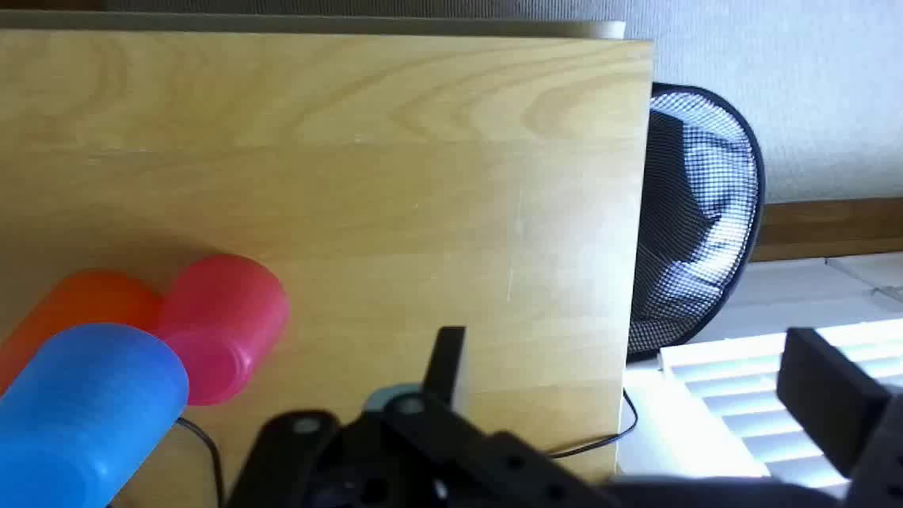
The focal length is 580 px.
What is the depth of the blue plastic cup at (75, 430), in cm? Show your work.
Actual span ≈ 6.8 cm
Edges: (14, 381), (131, 475)
Span in pixels = √((131 - 14)² + (475 - 381)²) = 150 px
Depth = focal length × actual span / span in pixels = 580 × 6.8 / 150 = 26.3 cm
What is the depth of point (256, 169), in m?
0.374
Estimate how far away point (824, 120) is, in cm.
136.5
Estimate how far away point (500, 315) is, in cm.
45.2
